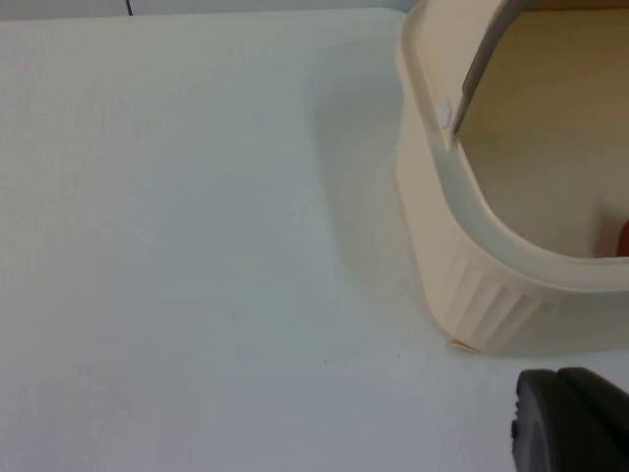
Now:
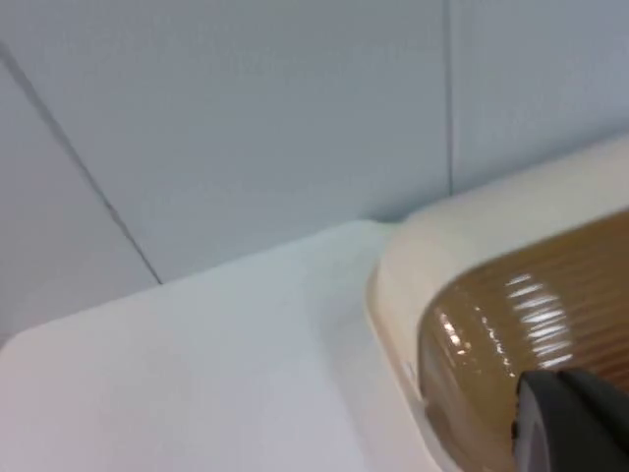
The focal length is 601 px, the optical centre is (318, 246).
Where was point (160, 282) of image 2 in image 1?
[129, 11]
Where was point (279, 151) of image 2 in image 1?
out of view
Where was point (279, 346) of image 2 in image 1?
[262, 113]
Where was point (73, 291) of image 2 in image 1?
out of view
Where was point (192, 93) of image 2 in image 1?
out of view
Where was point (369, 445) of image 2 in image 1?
[348, 236]
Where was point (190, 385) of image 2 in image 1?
[143, 129]
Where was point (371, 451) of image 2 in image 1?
[349, 242]
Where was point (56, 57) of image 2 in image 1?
out of view
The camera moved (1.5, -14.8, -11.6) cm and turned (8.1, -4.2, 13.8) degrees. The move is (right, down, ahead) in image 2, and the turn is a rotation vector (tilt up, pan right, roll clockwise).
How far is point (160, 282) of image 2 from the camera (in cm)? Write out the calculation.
Same point in image 1: (129, 11)
Lens distortion: small
Without the rotation = (129, 11) rotated by (-8.1, 4.2, -13.8) degrees = (145, 150)
Disparity in y = 150 - 282 = -132 px
Pixels from centre = 150 - 246 = -96 px
Depth = (focal length * move down - pixels from centre * move ahead) / disparity = (601 * (-14.8) - (-96) * (-11.6)) / (-132) = (-8894.8 - 1113.6) / (-132) = -10008.4 / (-132) = 75.8 cm
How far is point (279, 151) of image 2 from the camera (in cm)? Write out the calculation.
Same point in image 1: out of view, so can't triangulate
Depth by eye ~ 67.0 cm
